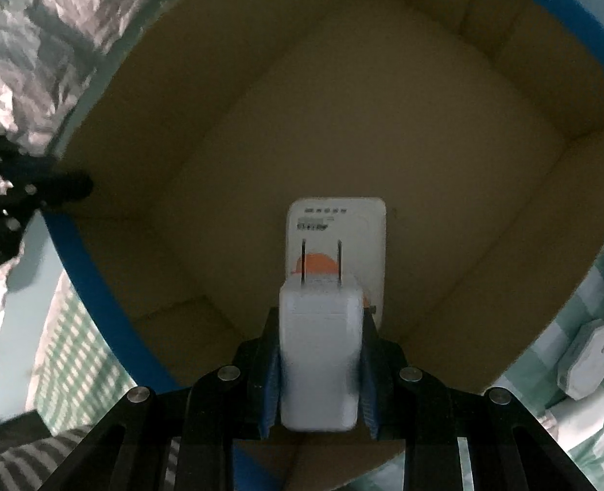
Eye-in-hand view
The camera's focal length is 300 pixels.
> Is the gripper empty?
No, it is holding a white plug-in adapter.
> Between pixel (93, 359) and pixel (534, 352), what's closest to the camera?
pixel (534, 352)
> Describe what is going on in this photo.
A black gripper holds a white plug-in adapter with two metal prongs over an open brown box with a blue rim. Another white device with an orange mark is beneath it. Around the box are a green and white checkered cloth, some shiny silver material and other white items.
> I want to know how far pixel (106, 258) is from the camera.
167 millimeters
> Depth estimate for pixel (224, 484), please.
45 millimeters
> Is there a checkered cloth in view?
Yes, a green and white one.
